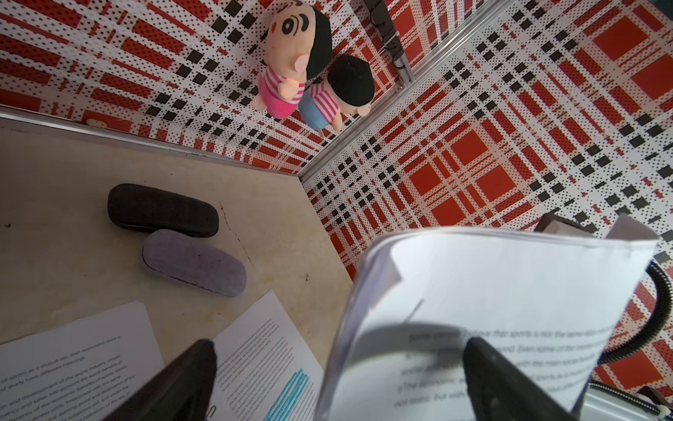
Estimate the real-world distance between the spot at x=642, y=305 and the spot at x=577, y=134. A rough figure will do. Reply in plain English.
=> Straight-line distance, the spot at x=642, y=305 to the spot at x=577, y=134: 38 cm.
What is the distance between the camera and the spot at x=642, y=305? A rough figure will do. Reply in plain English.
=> From where the picture was taken, the spot at x=642, y=305 is about 57 cm away.
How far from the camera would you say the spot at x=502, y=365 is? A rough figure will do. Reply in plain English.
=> The spot at x=502, y=365 has a depth from the camera of 8 cm.
